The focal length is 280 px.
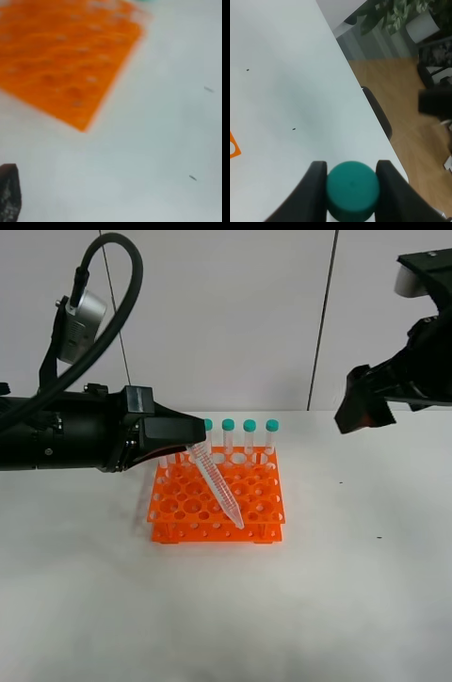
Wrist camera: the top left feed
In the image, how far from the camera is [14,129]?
402 mm

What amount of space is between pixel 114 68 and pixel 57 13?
0.104 m

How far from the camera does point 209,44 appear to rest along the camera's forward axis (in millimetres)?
417

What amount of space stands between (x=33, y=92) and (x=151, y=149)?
17.9cm

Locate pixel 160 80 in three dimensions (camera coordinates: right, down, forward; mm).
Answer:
(72, -45, 409)

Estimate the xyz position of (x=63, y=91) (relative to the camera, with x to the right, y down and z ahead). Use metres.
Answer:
(-0.063, -0.026, 0.377)

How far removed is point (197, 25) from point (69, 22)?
7.49 inches

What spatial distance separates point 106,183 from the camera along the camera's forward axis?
0.385 metres

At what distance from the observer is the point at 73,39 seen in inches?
14.97

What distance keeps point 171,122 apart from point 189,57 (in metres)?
0.101

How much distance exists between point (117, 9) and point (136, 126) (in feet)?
0.546

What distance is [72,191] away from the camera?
38.4 centimetres

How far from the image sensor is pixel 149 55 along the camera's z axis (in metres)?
0.416

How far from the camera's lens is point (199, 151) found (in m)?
0.389

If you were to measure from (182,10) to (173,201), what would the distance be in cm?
27.9

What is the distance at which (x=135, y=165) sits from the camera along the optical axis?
0.388 metres

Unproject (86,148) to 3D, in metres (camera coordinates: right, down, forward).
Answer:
(-0.035, 0.053, 0.394)

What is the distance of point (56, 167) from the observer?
39.0 cm
